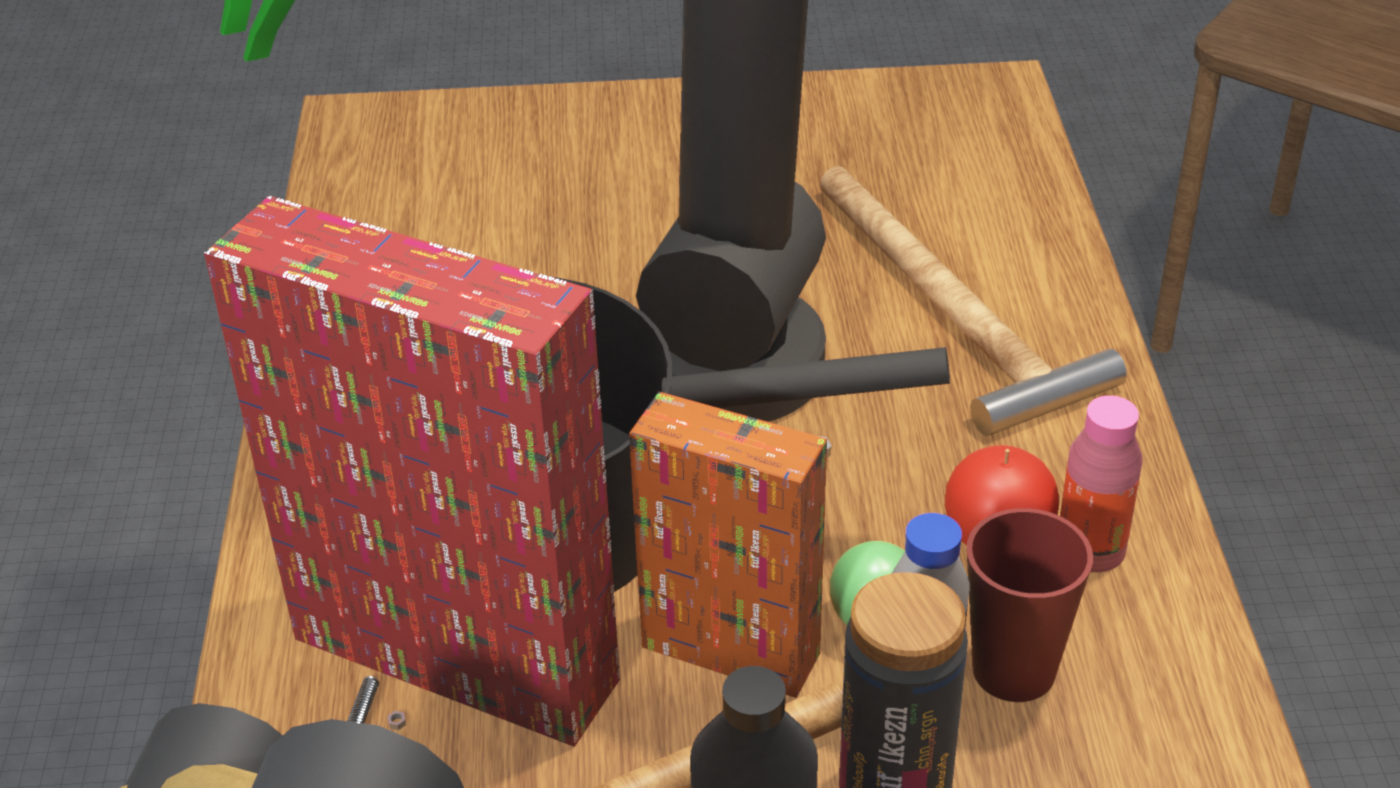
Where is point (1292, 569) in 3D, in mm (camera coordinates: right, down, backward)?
(692, 205, -2221)

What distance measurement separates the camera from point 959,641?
0.956 metres

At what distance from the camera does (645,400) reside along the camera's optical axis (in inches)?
48.99

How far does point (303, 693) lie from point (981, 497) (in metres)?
0.422

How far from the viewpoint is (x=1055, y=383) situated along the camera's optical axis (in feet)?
4.212

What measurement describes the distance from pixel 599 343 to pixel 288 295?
0.329 m

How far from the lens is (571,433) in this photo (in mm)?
961

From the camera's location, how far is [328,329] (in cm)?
95.7

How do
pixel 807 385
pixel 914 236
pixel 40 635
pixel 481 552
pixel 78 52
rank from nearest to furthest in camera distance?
pixel 481 552, pixel 807 385, pixel 914 236, pixel 40 635, pixel 78 52

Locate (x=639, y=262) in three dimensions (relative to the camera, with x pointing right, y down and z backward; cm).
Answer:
(-4.6, -9.9, -143.8)

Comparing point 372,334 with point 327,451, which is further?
point 327,451

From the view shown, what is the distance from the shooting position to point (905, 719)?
97.0 cm

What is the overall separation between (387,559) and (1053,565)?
380 millimetres

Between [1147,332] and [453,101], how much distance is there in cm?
125.3

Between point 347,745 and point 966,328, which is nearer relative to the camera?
point 347,745

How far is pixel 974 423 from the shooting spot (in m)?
1.289

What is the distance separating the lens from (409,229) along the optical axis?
4.843ft
